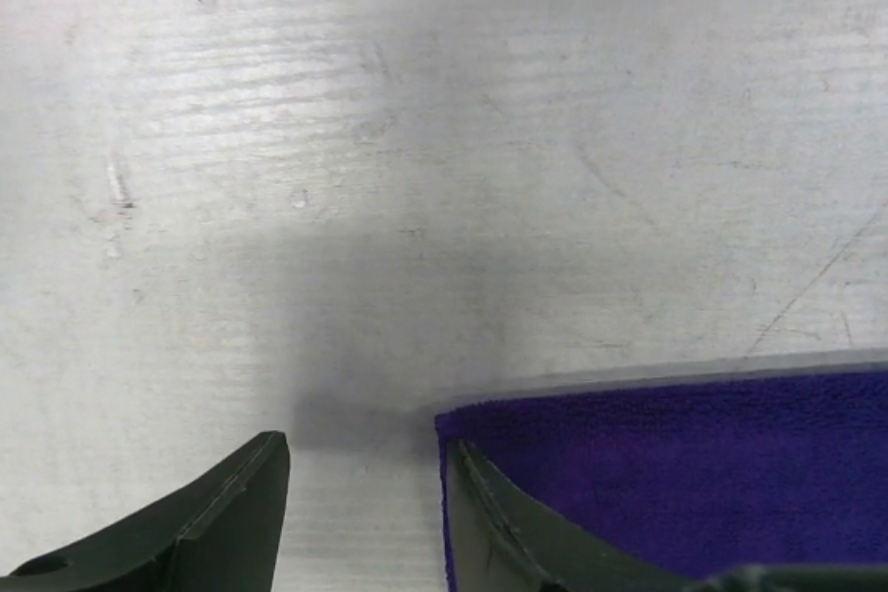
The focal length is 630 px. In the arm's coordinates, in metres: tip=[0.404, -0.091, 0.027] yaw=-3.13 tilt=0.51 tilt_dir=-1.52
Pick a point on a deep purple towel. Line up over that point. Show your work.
Deep purple towel: at (703, 477)
Where the gripper would land: (368, 424)
Gap right in the image ≈ 0.087 m
Gap up in the image ≈ -0.013 m
Image right, in the arm's axes = (cos(yaw), sin(yaw)) = (cos(-3.13), sin(-3.13)) = (-1.000, -0.012)
Image up, in the arm's axes = (-sin(yaw), cos(yaw)) = (0.012, -1.000)
Move = gap right * image right + gap up * image up = 0.087 * (-1.000, -0.012) + (-0.013) * (0.012, -1.000) = (-0.087, 0.012) m
Goal = tip + move = (0.404, -0.091) + (-0.087, 0.012) = (0.317, -0.079) m
Distance to move = sqrt((-0.087)^2 + 0.012^2) = 0.088 m
Lined up to begin with (within 0.02 m)? 0.088 >= 0.02, so no
